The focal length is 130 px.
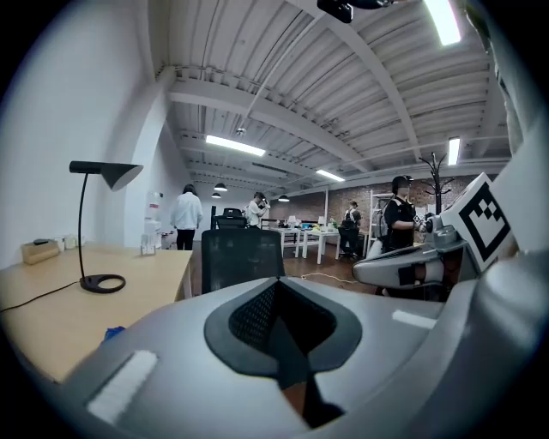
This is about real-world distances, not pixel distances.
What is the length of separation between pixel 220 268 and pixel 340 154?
340.8cm

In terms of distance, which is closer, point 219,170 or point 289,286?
point 289,286

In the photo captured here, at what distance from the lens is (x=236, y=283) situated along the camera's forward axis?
64.6cm

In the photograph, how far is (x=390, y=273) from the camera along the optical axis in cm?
10.1

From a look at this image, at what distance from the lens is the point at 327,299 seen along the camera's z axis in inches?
2.75

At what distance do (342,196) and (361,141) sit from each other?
270.5 centimetres

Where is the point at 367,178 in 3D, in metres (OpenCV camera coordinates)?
(3.384, -1.364, 4.055)

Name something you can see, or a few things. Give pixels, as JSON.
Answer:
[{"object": "cloth", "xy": [112, 333]}]

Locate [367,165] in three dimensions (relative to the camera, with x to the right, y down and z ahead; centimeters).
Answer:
(293.1, -161.7, 343.7)

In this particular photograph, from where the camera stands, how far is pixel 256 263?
735 mm

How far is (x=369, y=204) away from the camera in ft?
13.129

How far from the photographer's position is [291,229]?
11.106 ft

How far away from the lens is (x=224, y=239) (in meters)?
0.708

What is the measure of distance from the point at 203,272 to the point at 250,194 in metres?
5.000

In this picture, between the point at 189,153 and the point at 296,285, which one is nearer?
the point at 296,285

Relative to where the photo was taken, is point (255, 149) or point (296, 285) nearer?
point (296, 285)

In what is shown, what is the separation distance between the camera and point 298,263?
9.564 feet

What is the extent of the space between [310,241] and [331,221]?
1.323 m
